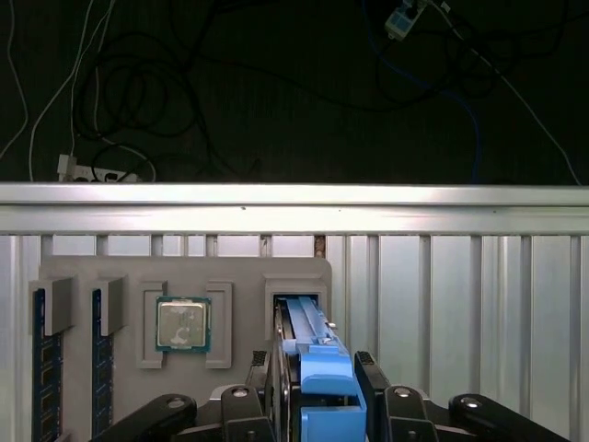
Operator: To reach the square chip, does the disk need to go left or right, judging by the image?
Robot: left
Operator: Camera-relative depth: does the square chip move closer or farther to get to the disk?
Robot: closer
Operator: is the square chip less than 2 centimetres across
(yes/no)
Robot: no
